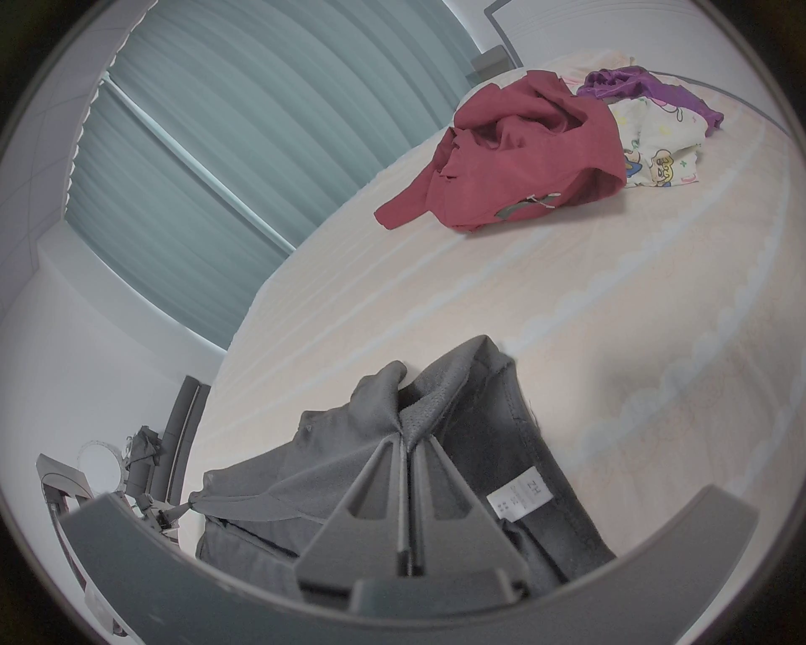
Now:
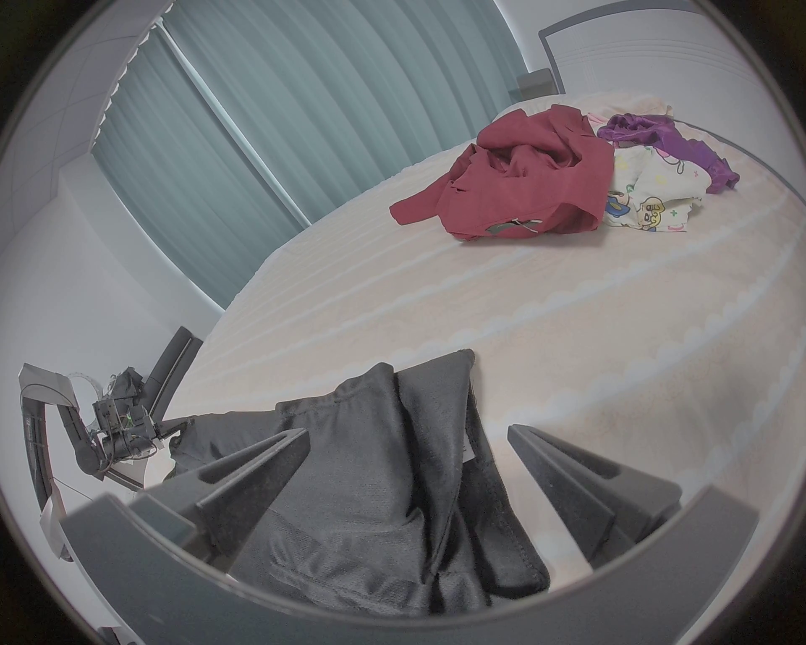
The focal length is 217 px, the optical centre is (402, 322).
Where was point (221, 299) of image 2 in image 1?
[222, 341]
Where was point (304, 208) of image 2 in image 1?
[285, 234]
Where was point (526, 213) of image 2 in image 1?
[543, 187]
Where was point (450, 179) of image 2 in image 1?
[435, 169]
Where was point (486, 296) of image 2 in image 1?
[515, 293]
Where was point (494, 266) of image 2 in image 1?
[513, 255]
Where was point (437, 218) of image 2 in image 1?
[430, 214]
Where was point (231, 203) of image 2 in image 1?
[212, 243]
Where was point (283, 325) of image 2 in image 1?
[285, 363]
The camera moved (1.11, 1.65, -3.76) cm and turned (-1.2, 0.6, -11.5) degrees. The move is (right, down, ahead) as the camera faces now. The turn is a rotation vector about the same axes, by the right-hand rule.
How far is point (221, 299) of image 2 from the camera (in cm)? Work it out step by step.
Match in image 1: (222, 341)
Lens distortion: too large to triangulate
Estimated depth ≈ 207.6 cm
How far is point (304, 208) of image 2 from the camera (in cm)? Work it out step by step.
Match in image 1: (285, 234)
Lens distortion: too large to triangulate
Estimated depth ≈ 140.6 cm
